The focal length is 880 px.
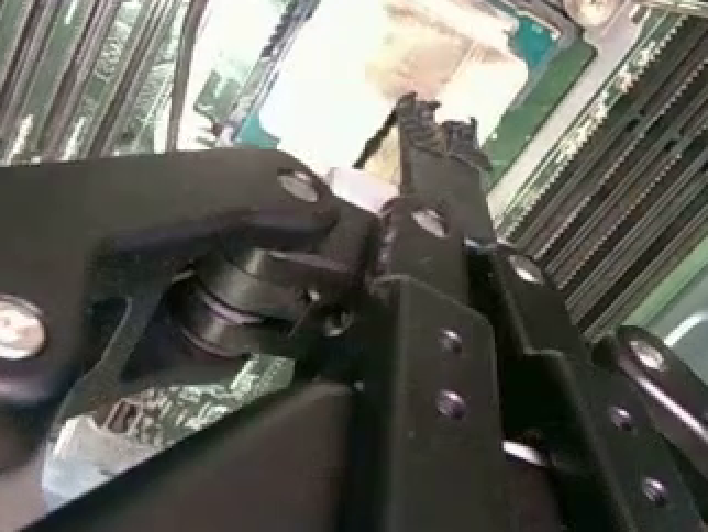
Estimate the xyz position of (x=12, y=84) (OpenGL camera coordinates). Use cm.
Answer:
(-6.9, 3.7, -17.4)

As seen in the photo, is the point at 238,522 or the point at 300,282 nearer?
the point at 238,522

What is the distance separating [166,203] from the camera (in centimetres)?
9.5

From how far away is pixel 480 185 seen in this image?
0.15 meters

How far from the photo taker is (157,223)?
3.62 inches

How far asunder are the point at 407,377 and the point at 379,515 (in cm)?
1.9

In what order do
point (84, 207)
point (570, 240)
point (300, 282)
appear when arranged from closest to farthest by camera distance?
1. point (84, 207)
2. point (300, 282)
3. point (570, 240)

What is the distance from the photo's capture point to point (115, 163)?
9.7 cm

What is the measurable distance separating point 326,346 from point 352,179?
4.0 centimetres

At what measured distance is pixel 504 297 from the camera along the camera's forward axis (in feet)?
0.39

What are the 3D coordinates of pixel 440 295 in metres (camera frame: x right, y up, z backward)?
(0.010, -0.003, -0.101)

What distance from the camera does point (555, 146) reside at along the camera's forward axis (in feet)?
0.60

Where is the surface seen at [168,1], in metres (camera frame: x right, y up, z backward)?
(-0.035, 0.051, -0.164)

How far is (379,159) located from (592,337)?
0.08 metres

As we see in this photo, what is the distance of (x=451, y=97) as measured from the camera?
0.17m

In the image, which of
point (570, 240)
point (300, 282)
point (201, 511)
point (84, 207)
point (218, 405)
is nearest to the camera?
point (201, 511)

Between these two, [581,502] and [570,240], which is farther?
[570,240]

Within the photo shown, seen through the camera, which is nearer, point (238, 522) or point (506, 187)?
point (238, 522)

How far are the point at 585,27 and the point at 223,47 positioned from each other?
7.0 cm

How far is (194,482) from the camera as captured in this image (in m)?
0.07

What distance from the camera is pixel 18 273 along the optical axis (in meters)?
0.07

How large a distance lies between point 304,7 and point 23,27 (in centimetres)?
5.5

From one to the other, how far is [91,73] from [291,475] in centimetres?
12.3
